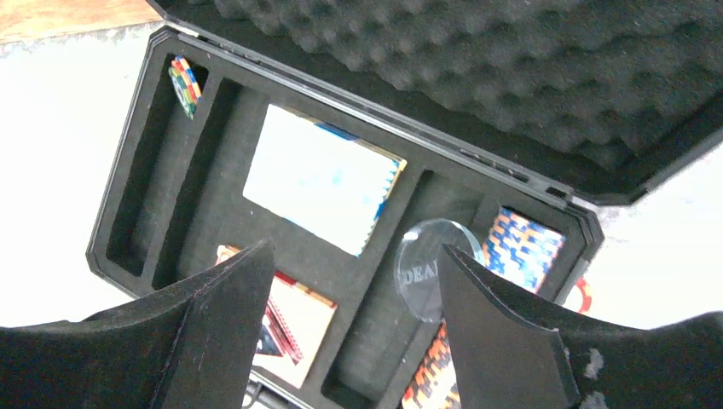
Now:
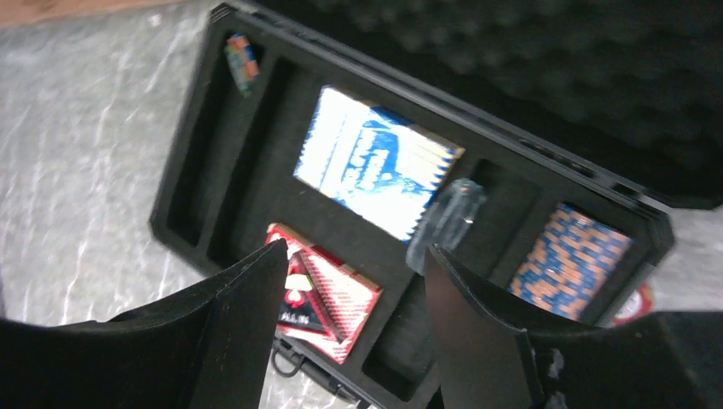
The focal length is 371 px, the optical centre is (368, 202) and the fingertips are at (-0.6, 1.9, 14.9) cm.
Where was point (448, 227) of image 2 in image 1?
[397, 238]
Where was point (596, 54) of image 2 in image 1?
[518, 68]
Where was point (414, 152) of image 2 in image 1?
[360, 165]
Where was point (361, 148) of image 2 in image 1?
[309, 165]
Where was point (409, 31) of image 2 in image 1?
[349, 51]
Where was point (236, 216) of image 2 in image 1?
[183, 241]
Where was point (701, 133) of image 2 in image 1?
[613, 136]
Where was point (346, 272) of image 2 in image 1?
[299, 290]
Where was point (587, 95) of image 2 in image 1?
[514, 105]
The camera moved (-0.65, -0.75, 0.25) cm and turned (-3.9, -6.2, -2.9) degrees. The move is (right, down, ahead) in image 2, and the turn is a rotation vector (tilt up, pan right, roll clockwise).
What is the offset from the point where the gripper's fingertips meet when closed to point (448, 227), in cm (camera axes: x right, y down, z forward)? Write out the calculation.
Same point in image 1: (397, 238)
Lens distortion: small
With the camera's turn undone = (397, 238) rotated by (3.9, 6.2, 2.9) degrees = (436, 215)
Parallax in x = 436 - 448 = -12 px
Pixels from centre = 436 - 368 = 68 px
Depth = (focal length * move right - pixels from centre * move ahead) / parallax = (371 * (-0.65) - 68 * 0.25) / (-12) = (-241.15 - 17) / (-12) = -258.15 / (-12) = 21.5 cm
Right of the camera = (x - centre x) * depth / focal length = (448 - 368) * 21.5 / 371 = 4.6 cm
Down from the camera = (y - centre y) * depth / focal length = (227 - 202) * 21.5 / 371 = 1.4 cm
From the fingertips = (right, down, depth) - fingertips = (4.6, 1.4, 21.5) - (-0.6, 1.9, 14.9) = (5.2, -0.5, 6.6) cm
If I closed now, would that point be between the fingertips? no
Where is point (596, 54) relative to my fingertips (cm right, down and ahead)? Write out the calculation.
Same point in image 1: (518, 68)
Lens distortion: small, but the point shifts too little to triangulate reliably
Estimated depth: about 16.9 cm
Right of the camera = (x - centre x) * depth / focal length = (596 - 368) * 16.9 / 371 = 10.4 cm
Down from the camera = (y - centre y) * depth / focal length = (54 - 202) * 16.9 / 371 = -6.7 cm
From the fingertips = (right, down, depth) - fingertips = (10.4, -6.7, 16.9) - (-0.6, 1.9, 14.9) = (11.0, -8.6, 2.0) cm
If I closed now, would that point be between the fingertips? no
